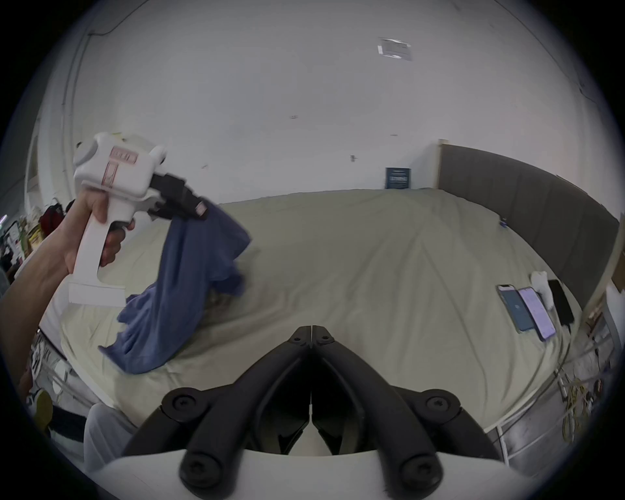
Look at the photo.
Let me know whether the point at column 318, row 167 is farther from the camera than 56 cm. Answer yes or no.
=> yes
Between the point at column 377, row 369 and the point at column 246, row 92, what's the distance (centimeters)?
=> 137.5
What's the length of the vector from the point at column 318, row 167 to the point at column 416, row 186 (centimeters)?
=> 70.5
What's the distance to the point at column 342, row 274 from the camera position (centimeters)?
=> 41.8
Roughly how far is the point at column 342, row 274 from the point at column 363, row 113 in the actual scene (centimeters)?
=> 105.5
